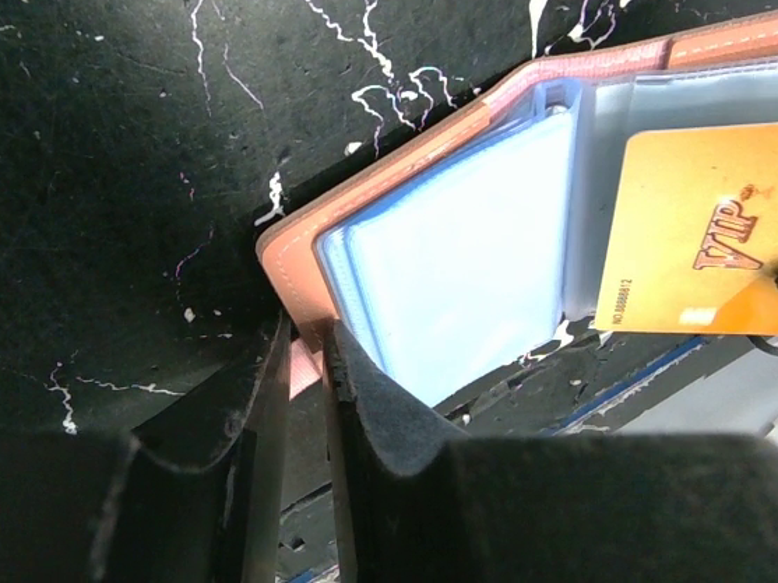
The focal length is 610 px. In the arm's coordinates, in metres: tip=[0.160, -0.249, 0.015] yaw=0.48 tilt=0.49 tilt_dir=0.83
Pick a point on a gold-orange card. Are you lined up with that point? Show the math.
Gold-orange card: pixel (743, 197)
Spot straight below the gripper: (297, 317)
Offset right in the picture ≈ 0.096 m
Offset up in the picture ≈ 0.031 m
Picture right, in the arm's axes = (cos(yaw), sin(yaw)) = (cos(0.48), sin(0.48)) = (0.887, 0.462)
Picture up, in the arm's axes = (-sin(yaw), cos(yaw)) = (-0.462, 0.887)
Move = offset right × picture right + offset up × picture up = 0.096 × (0.887, 0.462) + 0.031 × (-0.462, 0.887) = (0.071, 0.072) m
Target = tip + move = (0.160, -0.249) + (0.071, 0.072) = (0.231, -0.177) m
Length of the move = √(0.071² + 0.072²) = 0.101 m
Lined up (within 0.02 m)? 0.101 ≥ 0.02, so no
